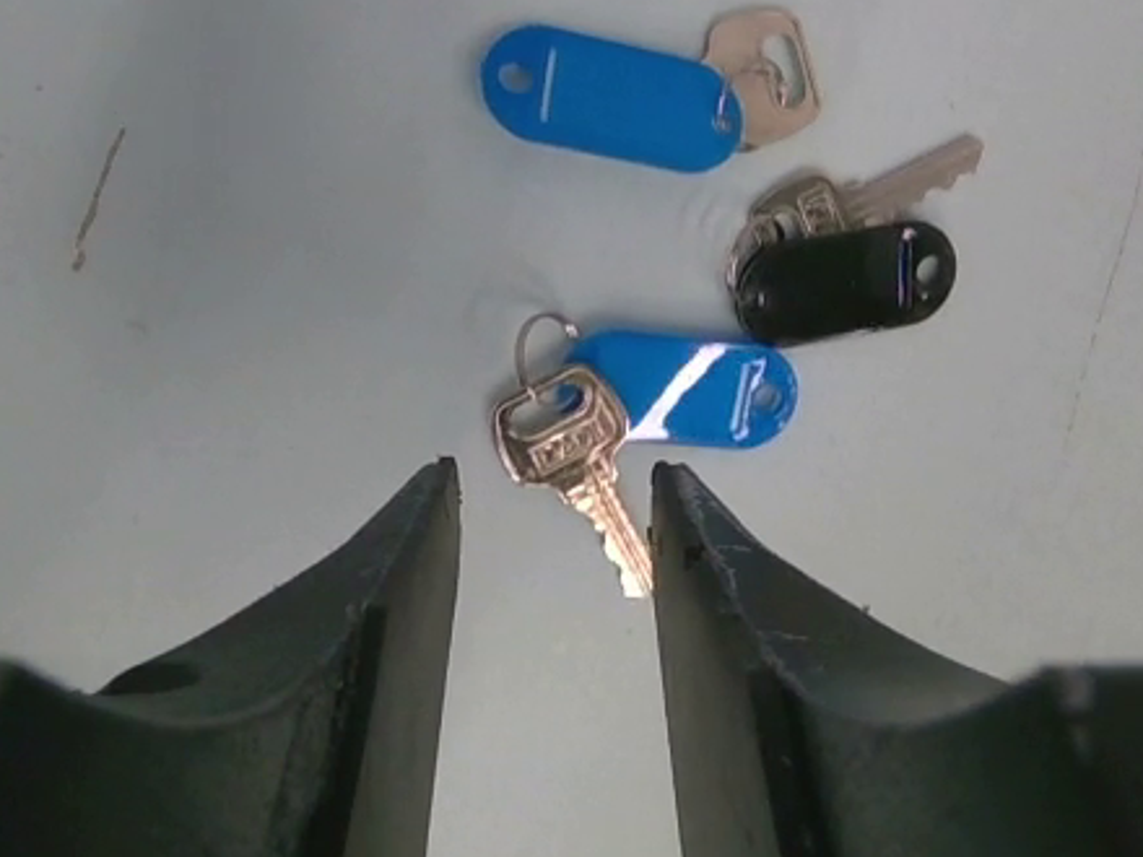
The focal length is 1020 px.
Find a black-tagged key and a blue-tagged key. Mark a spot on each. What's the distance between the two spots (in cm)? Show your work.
Black-tagged key: pixel (884, 273), depth ≈ 20.6 cm
Blue-tagged key: pixel (562, 89), depth ≈ 18.1 cm
Difference across the image ≈ 7.2 cm
Depth difference = 20.6 - 18.1 = 2.5 cm
Total distance = sqrt(difference across the image^2 + depth difference^2) = sqrt(7.2^2 + 2.5^2) = 7.6 cm
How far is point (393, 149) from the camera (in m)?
0.183
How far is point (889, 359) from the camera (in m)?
0.214
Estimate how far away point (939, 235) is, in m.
0.208
